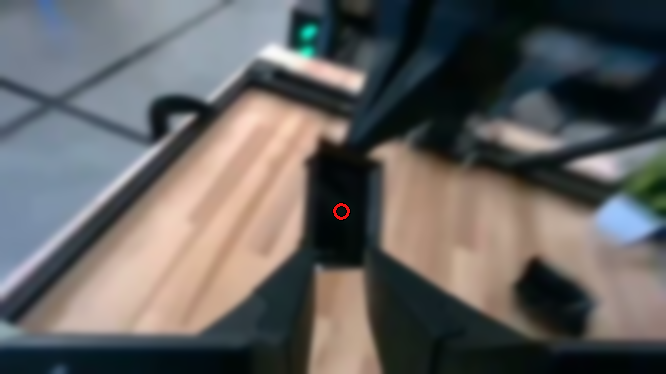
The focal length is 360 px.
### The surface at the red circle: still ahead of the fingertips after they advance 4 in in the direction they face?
no

